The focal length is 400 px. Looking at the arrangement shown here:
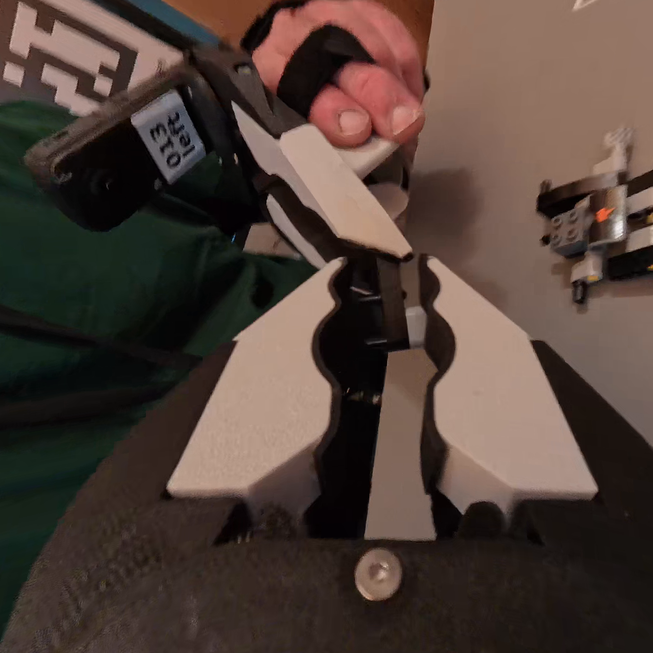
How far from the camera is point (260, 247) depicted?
501 mm

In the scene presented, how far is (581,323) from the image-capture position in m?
0.162

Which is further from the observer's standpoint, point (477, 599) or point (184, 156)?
point (184, 156)

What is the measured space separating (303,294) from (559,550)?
8.0cm

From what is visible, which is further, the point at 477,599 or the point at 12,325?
the point at 12,325

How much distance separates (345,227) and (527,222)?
0.123m

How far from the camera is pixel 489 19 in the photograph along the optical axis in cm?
28.6

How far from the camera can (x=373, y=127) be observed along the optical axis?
159 mm

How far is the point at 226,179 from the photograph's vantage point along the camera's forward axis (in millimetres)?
392

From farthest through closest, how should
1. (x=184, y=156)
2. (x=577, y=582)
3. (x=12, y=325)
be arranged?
(x=12, y=325), (x=184, y=156), (x=577, y=582)

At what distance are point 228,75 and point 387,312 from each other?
11.3cm

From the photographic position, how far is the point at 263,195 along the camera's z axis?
0.219 m

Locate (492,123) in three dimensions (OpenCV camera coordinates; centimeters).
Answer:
(11.5, -14.2, 25.1)

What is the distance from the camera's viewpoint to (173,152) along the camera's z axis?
225 millimetres

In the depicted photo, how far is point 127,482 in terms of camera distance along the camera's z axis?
71 millimetres

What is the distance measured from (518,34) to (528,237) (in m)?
0.167

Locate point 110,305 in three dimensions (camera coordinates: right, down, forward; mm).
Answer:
(-138, -16, 287)

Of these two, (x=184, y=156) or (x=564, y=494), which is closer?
(x=564, y=494)

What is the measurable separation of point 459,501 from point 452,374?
0.024 meters

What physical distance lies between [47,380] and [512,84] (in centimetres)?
34.8

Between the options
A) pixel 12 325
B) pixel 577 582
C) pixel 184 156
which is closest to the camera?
pixel 577 582

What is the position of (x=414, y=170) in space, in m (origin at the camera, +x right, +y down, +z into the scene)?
(0.077, -0.136, 0.326)

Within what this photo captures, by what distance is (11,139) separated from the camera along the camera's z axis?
12.44 inches
